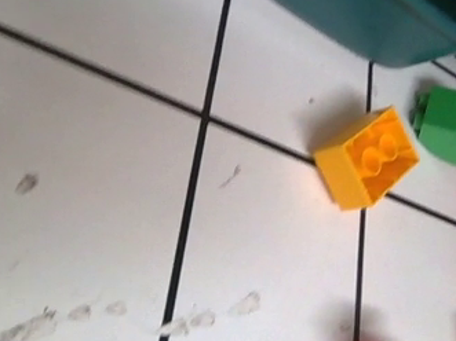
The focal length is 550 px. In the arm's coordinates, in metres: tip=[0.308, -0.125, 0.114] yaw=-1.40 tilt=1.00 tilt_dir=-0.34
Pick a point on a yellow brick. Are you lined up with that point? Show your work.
Yellow brick: at (368, 156)
Going straight down, the gripper lands at: (31, 304)
Gap right in the picture ≈ 0.140 m
Gap up in the picture ≈ 0.066 m
Picture right, in the arm's axes = (cos(yaw), sin(yaw)) = (cos(-1.40), sin(-1.40)) = (0.170, -0.985)
Picture up, in the arm's axes = (-sin(yaw), cos(yaw)) = (0.985, 0.170)
Move = gap right × picture right + gap up × picture up = 0.140 × (0.170, -0.985) + 0.066 × (0.985, 0.170) = (0.089, -0.127) m
Goal = tip + move = (0.308, -0.125) + (0.089, -0.127) = (0.397, -0.252) m
Distance to move = √(0.089² + (-0.127)²) = 0.155 m
Lined up (within 0.02 m)? 0.155 ≥ 0.02, so no
